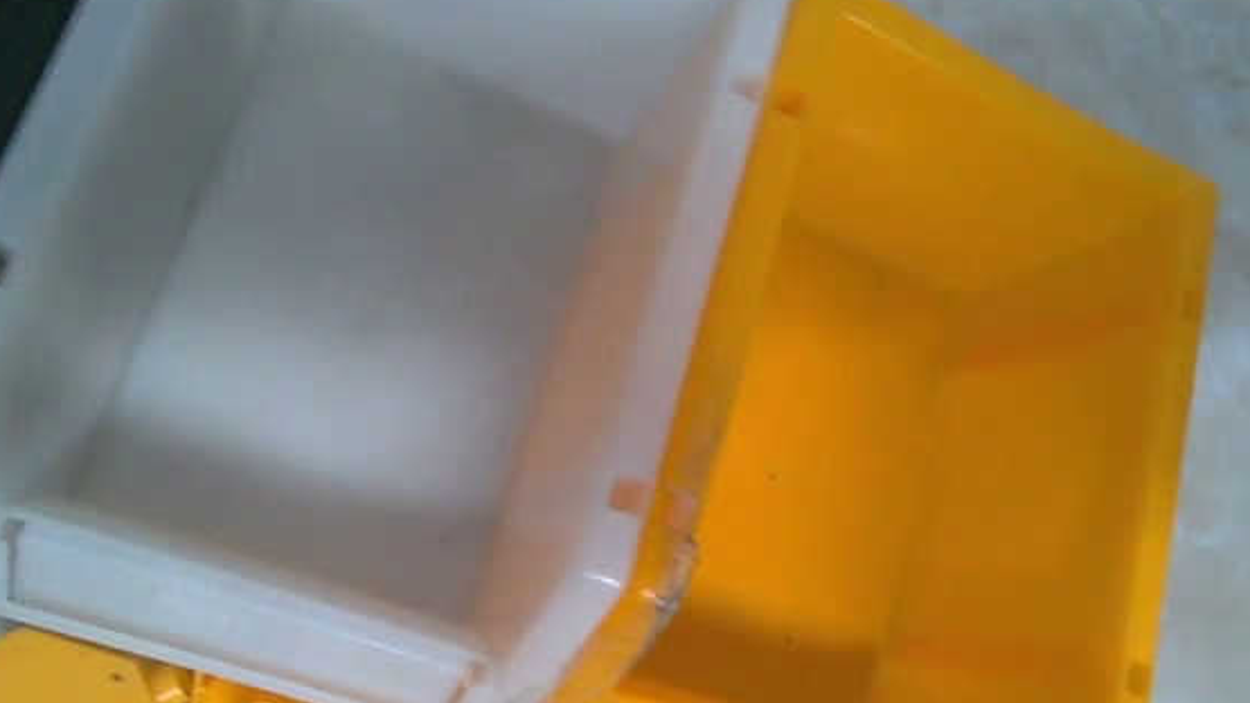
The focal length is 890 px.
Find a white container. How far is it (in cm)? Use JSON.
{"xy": [302, 345], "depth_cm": 22.4}
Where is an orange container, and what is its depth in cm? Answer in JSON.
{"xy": [922, 465], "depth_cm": 26.9}
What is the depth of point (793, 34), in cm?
18.6
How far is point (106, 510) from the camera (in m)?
0.207
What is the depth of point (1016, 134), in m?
0.207
